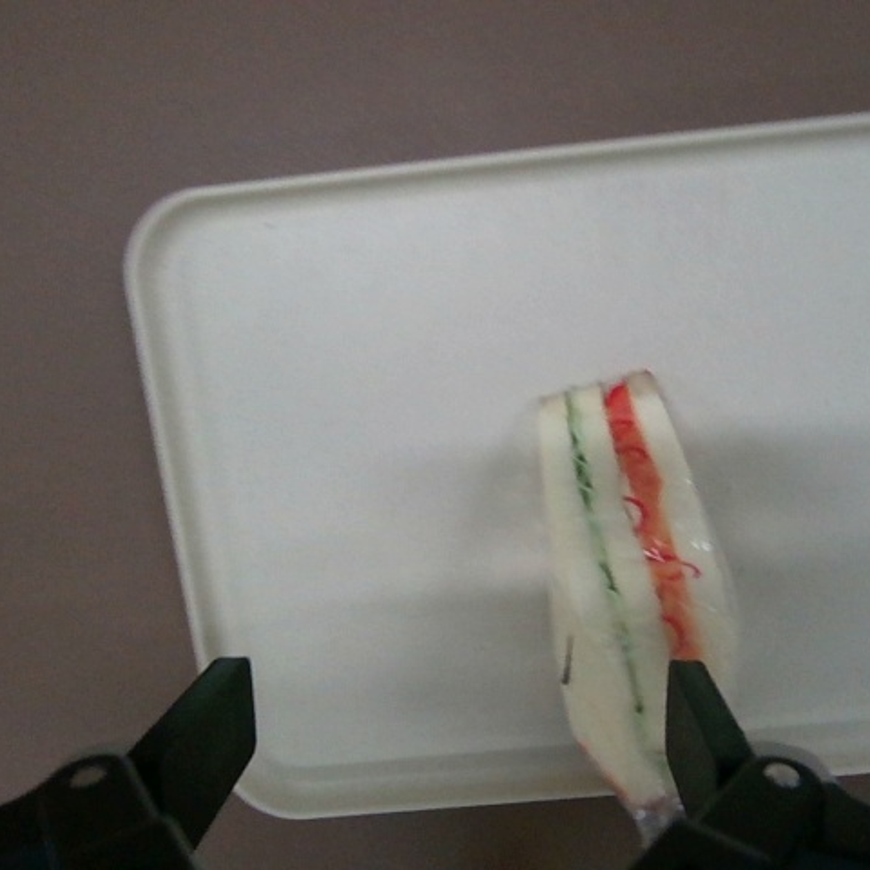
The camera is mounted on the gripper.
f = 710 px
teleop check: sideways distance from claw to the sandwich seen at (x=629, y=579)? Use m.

0.050 metres to the right.

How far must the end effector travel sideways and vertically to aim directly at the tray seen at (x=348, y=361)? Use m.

0.055 metres to the left, then 0.065 metres up.

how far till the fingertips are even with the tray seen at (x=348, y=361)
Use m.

0.132 metres.

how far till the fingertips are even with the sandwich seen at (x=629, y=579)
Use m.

0.073 metres.

